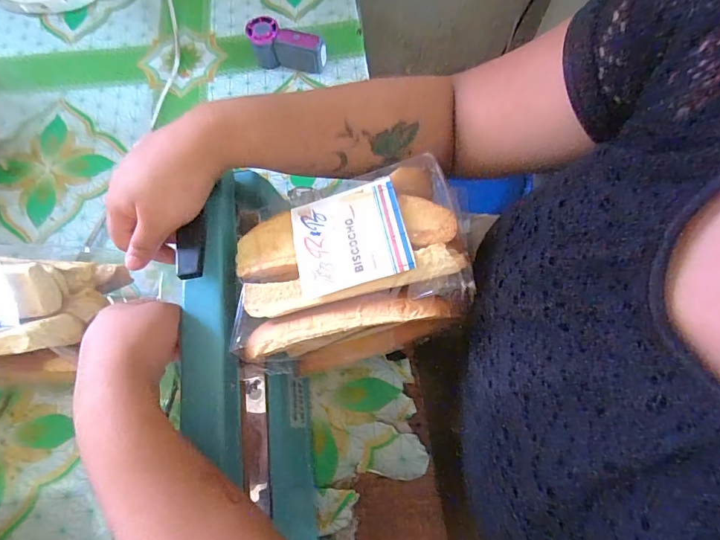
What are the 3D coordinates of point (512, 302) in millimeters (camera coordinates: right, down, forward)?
(86, 18, 243)

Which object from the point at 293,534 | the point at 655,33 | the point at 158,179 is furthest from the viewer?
the point at 293,534

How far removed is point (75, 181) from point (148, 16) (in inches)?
10.26

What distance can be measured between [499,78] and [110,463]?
13.27 inches

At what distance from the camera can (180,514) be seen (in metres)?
0.195

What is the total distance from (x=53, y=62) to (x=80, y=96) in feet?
0.245

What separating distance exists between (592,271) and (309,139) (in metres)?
0.194

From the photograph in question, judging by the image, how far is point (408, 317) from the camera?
264 mm

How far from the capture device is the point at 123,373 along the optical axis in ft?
0.749

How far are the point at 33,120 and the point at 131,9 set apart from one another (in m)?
0.203

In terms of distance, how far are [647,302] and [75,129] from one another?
58.6 centimetres

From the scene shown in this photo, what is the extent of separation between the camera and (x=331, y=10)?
0.562 m

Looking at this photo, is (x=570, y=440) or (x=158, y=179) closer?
(x=570, y=440)

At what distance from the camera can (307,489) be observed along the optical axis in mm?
359

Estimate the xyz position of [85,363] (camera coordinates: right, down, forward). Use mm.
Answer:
(-155, 53, 238)

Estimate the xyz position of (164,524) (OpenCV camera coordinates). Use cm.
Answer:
(-8.9, 11.5, 19.2)

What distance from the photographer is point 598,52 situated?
9.13 inches

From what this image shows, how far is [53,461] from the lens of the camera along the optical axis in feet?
1.242

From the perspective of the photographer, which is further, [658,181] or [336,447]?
[336,447]

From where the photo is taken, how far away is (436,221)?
10.91 inches

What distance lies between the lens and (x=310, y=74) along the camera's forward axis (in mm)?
524

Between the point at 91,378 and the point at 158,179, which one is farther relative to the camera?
the point at 158,179

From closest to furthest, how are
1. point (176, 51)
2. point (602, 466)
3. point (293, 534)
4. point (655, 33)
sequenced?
point (602, 466) → point (655, 33) → point (293, 534) → point (176, 51)
